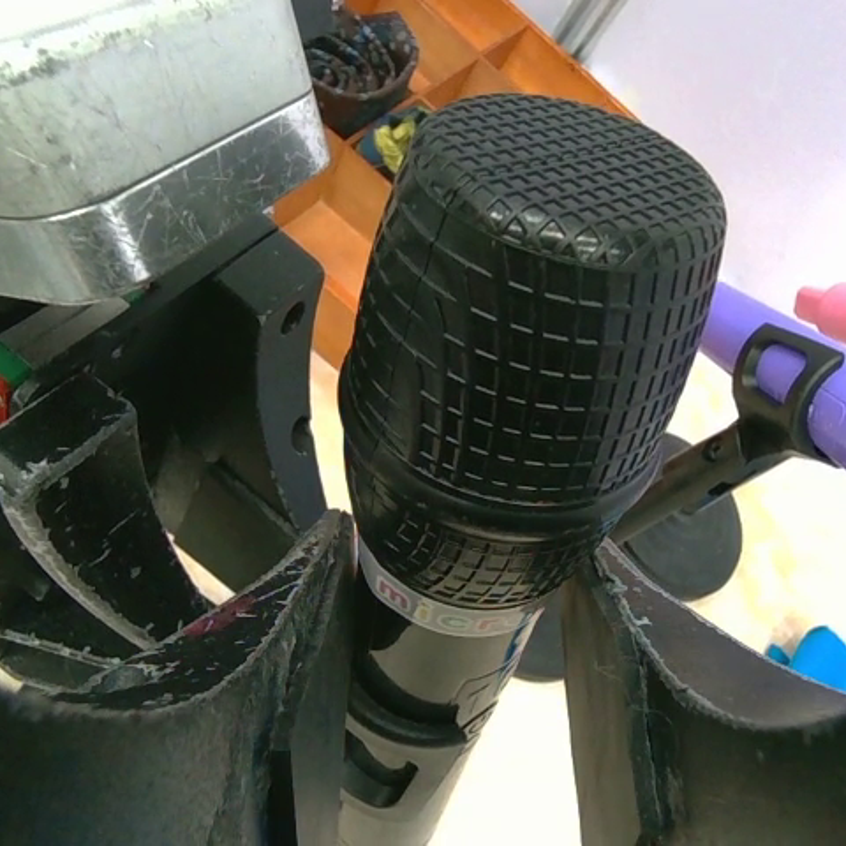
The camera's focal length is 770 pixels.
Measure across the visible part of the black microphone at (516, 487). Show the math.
True size ≈ 3.7 cm
Opposite edges: (346, 443), (618, 514)
Apparent size = √((618 - 346)² + (514 - 443)²) = 281 px
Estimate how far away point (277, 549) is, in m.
0.17
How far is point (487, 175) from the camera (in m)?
0.08
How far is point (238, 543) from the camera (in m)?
0.18
